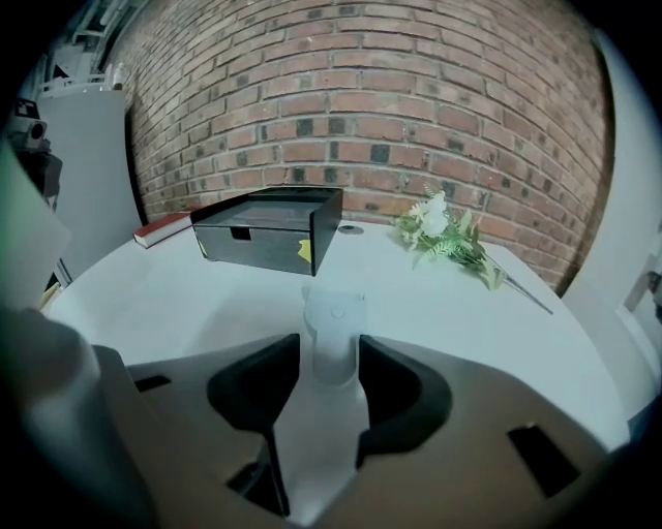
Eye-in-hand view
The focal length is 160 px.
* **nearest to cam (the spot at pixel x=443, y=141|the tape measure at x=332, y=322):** the tape measure at x=332, y=322
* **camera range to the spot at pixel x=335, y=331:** 4.1 inches
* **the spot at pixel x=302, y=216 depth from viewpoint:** 8.3 inches
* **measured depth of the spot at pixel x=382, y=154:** 12.0 inches
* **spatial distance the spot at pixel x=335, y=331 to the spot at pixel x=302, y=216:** 6.3 inches
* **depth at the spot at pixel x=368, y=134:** 11.3 inches
